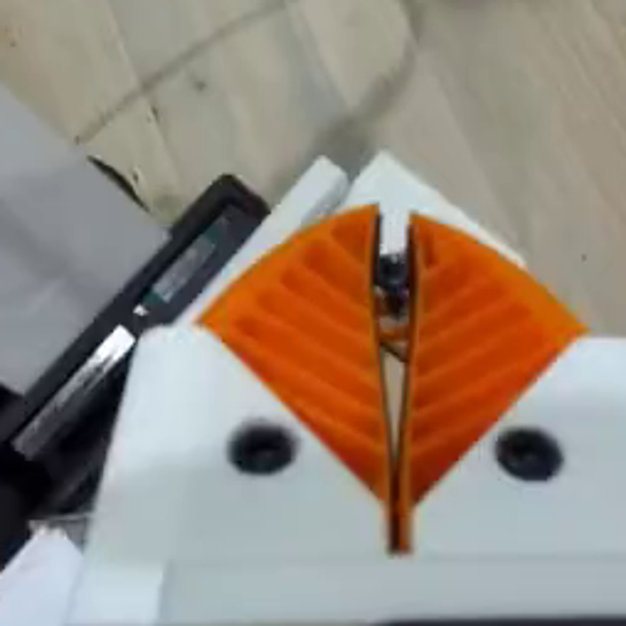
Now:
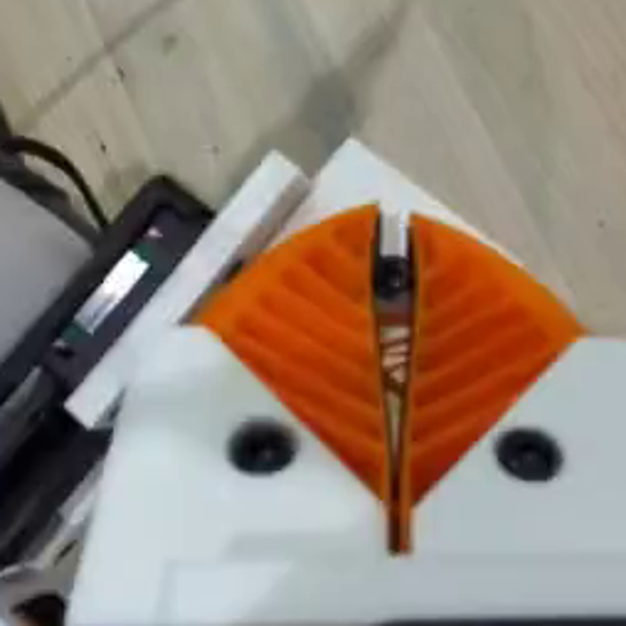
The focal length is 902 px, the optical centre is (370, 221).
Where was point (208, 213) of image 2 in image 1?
[264, 207]
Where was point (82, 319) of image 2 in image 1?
[159, 289]
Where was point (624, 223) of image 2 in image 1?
[605, 256]
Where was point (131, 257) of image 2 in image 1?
[202, 240]
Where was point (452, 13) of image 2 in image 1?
[455, 69]
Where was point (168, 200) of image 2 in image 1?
[232, 195]
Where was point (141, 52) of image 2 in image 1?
[174, 94]
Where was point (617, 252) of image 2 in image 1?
[598, 282]
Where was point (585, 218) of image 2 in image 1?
[570, 251]
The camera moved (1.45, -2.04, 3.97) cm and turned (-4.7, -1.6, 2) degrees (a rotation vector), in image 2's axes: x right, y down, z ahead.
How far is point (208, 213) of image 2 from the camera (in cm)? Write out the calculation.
In image 1: (264, 207)
Lens distortion: small
Without the rotation = (264, 207) rotated by (4.7, 1.6, -2) degrees = (287, 136)
Shift in x = 287 - 208 = 79 px
Pixels from centre = 287 - 370 = -83 px
Depth = (focal length * move right - pixels from centre * move ahead) / shift = (902 * 1.45 - (-83) * 3.97) / 79 = (1307.9 - (-329.51)) / 79 = 1637.41 / 79 = 20.7 cm
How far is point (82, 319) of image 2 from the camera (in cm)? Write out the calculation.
In image 1: (159, 289)
Lens distortion: small
Without the rotation = (159, 289) rotated by (4.7, 1.6, -2) degrees = (187, 222)
Shift in x = 187 - 82 = 105 px
Pixels from centre = 187 - 370 = -183 px
Depth = (focal length * move right - pixels from centre * move ahead) / shift = (902 * 1.45 - (-183) * 3.97) / 105 = (1307.9 - (-726.51)) / 105 = 2034.41 / 105 = 19.4 cm
